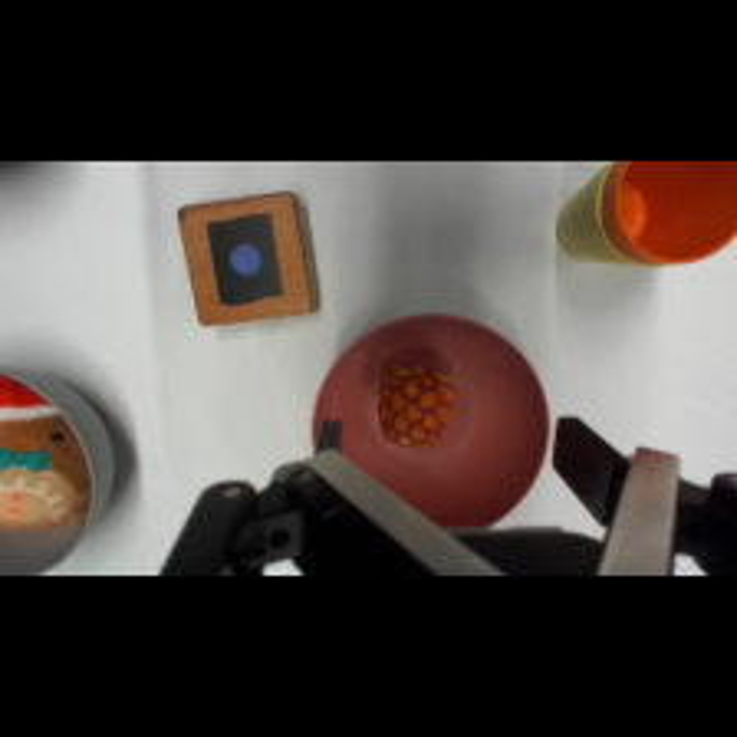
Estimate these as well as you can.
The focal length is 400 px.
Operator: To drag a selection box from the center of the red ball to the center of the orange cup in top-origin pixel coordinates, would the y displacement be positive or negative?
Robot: Negative
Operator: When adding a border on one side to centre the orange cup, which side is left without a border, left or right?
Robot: Left
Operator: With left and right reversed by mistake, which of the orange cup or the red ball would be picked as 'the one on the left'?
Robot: The orange cup
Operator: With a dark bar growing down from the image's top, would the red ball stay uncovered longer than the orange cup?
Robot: Yes
